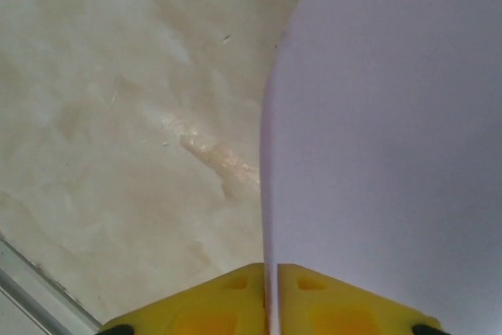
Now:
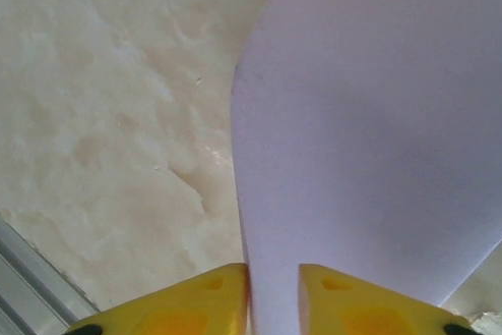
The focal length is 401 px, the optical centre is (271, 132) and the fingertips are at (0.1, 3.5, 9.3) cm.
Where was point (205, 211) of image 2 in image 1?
[226, 196]
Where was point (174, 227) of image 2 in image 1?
[184, 214]
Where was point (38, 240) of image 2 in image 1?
[4, 227]
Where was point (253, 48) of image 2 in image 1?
[307, 10]
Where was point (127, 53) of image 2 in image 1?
[132, 2]
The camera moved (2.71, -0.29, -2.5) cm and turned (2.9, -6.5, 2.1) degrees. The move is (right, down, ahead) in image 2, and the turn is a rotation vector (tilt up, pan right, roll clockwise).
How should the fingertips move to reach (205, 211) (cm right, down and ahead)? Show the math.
In image 1: (226, 196)
Lens distortion: small
Corrected for the turn = (226, 196) rotated by (-2.9, 6.5, -2.1) degrees = (274, 217)
Disparity in x = 274 - 205 = 69 px
Pixels from centre = 274 - 271 = 3 px
Depth = (focal length * move right - pixels from centre * move ahead) / disparity = (401 * 2.71 - 3 * (-2.5)) / 69 = (1086.71 - (-7.5)) / 69 = 1094.21 / 69 = 15.9 cm
Right of the camera = (x - centre x) * depth / focal length = (205 - 271) * 15.9 / 401 = -2.6 cm
Down from the camera = (y - centre y) * depth / focal length = (211 - 132) * 15.9 / 401 = 3.1 cm
From the fingertips = (right, down, depth) - fingertips = (-2.6, 3.1, 15.9) - (0.1, 3.5, 9.3) = (-2.7, -0.4, 6.6) cm
Between the fingers? no
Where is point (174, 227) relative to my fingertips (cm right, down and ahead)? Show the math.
In image 1: (184, 214)
Lens distortion: small
Corrected for the turn = (184, 214) rotated by (-2.9, 6.5, -2.1) degrees = (233, 236)
Disparity in x = 233 - 174 = 59 px
Pixels from centre = 233 - 271 = -38 px
Depth = (focal length * move right - pixels from centre * move ahead) / disparity = (401 * 2.71 - (-38) * (-2.5)) / 59 = (1086.71 - 95) / 59 = 991.71 / 59 = 16.8 cm
Right of the camera = (x - centre x) * depth / focal length = (174 - 271) * 16.8 / 401 = -4.1 cm
Down from the camera = (y - centre y) * depth / focal length = (227 - 132) * 16.8 / 401 = 4.0 cm
From the fingertips = (right, down, depth) - fingertips = (-4.1, 4.0, 16.8) - (0.1, 3.5, 9.3) = (-4.2, 0.5, 7.5) cm
Between the fingers? no
